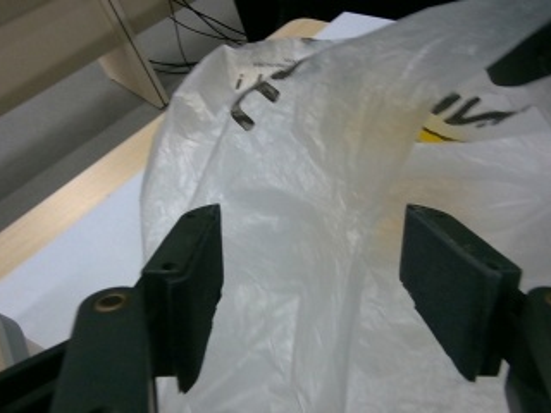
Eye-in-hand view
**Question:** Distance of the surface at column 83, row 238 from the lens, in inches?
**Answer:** 14.1 in

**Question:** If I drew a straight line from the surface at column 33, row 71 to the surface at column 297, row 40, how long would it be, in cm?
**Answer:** 138.7 cm

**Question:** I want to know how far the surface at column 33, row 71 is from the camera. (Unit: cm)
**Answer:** 134.5 cm

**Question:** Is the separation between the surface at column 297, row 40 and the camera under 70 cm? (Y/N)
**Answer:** Y

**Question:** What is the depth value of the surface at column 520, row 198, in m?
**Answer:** 0.271 m

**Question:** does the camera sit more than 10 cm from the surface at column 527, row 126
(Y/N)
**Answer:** Y

